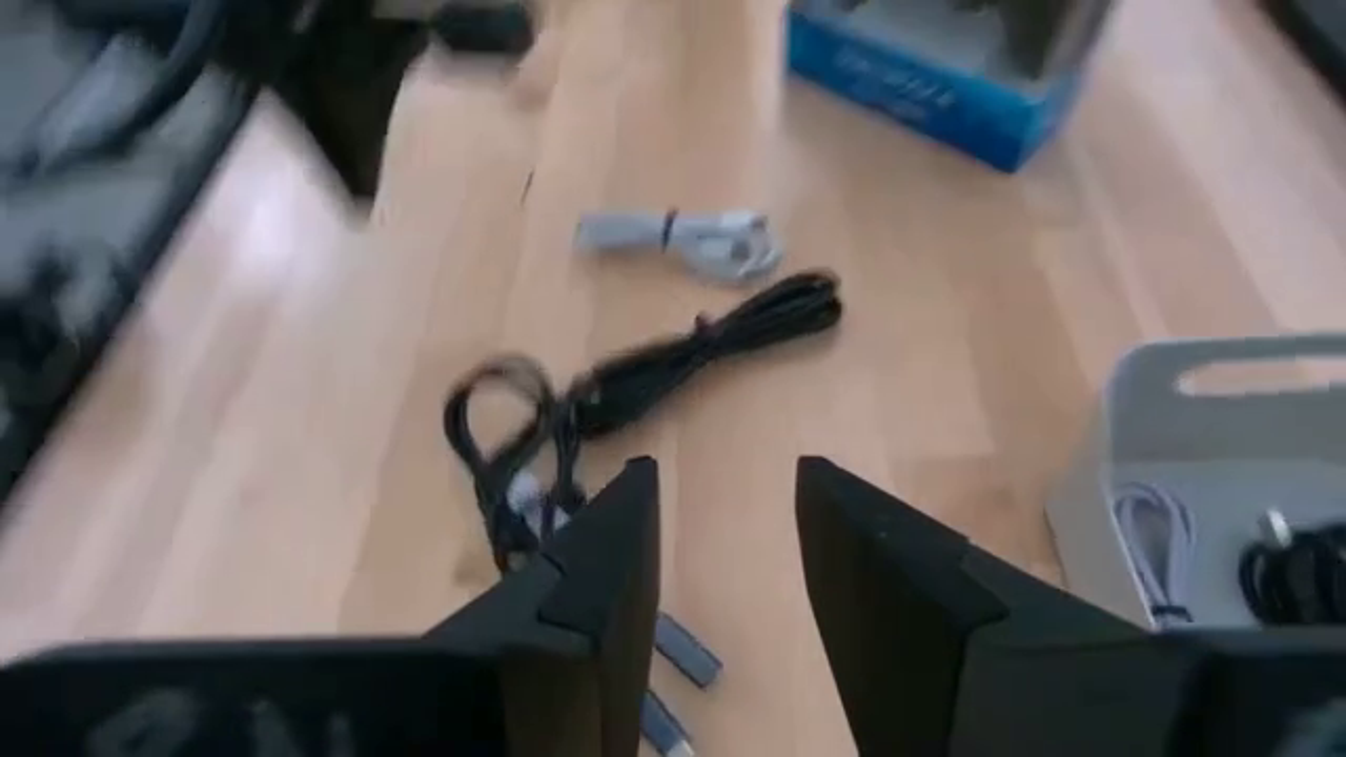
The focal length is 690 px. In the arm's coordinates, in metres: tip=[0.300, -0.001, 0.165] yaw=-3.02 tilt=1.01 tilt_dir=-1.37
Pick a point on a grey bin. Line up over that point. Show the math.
Grey bin: at (1241, 453)
Spot straight below the gripper: (756, 712)
Error right in the image ≈ 0.201 m
Error up in the image ≈ 0.089 m
Image right, in the arm's axes = (cos(yaw), sin(yaw)) = (cos(-3.02), sin(-3.02)) = (-0.993, -0.121)
Image up, in the arm's axes = (-sin(yaw), cos(yaw)) = (0.121, -0.993)
Move = error right · image right + error up · image up = 0.201 · (-0.993, -0.121) + 0.089 · (0.121, -0.993) = (-0.189, -0.113) m
Target = tip + move = (0.300, -0.001) + (-0.189, -0.113) = (0.111, -0.114) m
Length of the move = √((-0.189)² + (-0.113)²) = 0.220 m
Lined up before the move (within 0.02 m)? 0.220 ≥ 0.02, so no
